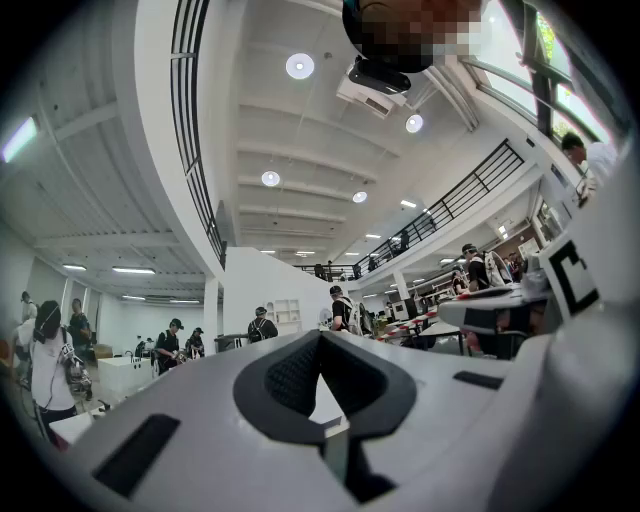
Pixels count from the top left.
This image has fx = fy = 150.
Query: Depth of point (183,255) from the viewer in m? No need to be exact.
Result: 2.6 metres, roughly.
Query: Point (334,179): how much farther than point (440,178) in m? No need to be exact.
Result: 1.8 metres.
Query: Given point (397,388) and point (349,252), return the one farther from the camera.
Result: The more distant is point (349,252).
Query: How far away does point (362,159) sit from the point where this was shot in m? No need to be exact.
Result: Looks like 5.3 metres.
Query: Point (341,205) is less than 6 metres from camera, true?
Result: No.
